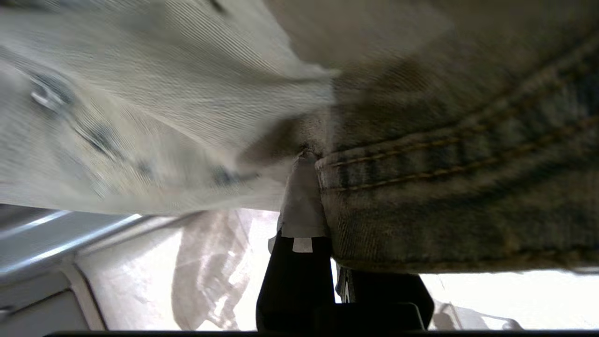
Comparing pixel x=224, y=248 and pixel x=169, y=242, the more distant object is pixel x=169, y=242.
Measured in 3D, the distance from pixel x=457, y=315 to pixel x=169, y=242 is 665 millimetres.
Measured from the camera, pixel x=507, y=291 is 400 millimetres away.
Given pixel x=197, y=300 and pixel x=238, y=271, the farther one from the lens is pixel x=197, y=300.
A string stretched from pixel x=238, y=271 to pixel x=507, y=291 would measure 497 millimetres.
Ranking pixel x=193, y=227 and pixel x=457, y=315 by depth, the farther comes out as pixel x=193, y=227.
